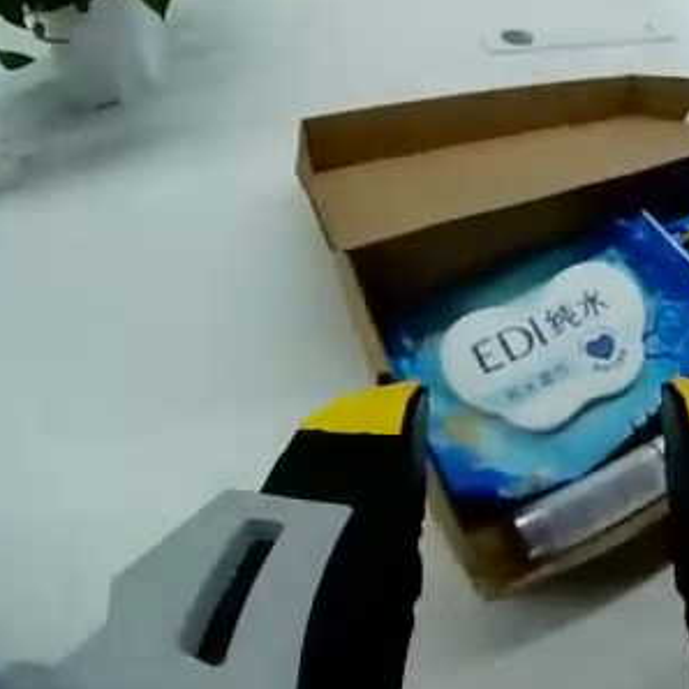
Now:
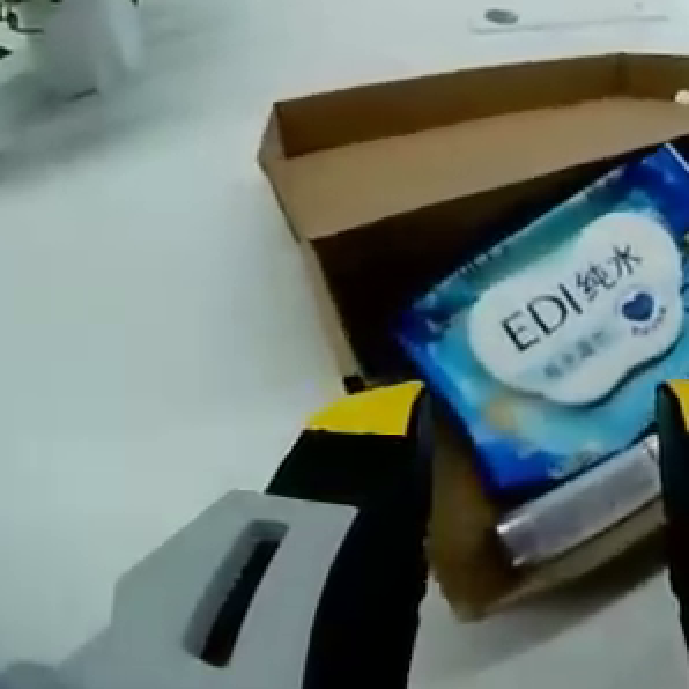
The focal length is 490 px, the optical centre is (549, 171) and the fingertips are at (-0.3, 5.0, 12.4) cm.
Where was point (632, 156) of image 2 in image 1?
[646, 174]
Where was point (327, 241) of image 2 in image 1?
[360, 252]
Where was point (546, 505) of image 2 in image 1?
[560, 500]
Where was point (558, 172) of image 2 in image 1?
[577, 189]
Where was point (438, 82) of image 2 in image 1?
[459, 101]
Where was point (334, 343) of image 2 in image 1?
[370, 345]
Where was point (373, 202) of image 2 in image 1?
[401, 215]
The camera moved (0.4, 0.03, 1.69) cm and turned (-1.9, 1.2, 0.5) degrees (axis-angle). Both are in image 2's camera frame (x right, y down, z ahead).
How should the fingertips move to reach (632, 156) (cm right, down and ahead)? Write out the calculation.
Same point in image 1: (646, 174)
Lens distortion: small
With the camera's turn undone = (646, 174) rotated by (1.9, -1.2, -0.5) degrees = (635, 157)
Disparity in x = 635 - 632 = 3 px, too small to triangulate
Estimated depth ≈ 25.9 cm
Right of the camera = (x - centre x) · depth / focal length = (632 - 549) · 25.9 / 490 = 4.4 cm
Down from the camera = (y - centre y) · depth / focal length = (156 - 171) · 25.9 / 490 = -0.8 cm
Offset = (right, down, depth) - fingertips = (4.4, -0.8, 25.9) - (-0.3, 5.0, 12.4) = (4.7, -5.8, 13.5) cm
Would the fingertips close on that exact spot? no
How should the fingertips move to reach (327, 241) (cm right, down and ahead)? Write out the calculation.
Same point in image 1: (360, 252)
Lens distortion: too large to triangulate
Estimated depth ≈ 18.2 cm
Right of the camera ≈ -9.0 cm
Down from the camera ≈ 2.8 cm
Offset = (right, down, depth) - fingertips = (-9.0, 2.8, 18.2) - (-0.3, 5.0, 12.4) = (-8.7, -2.2, 5.8) cm
Would the fingertips close on that exact spot? no
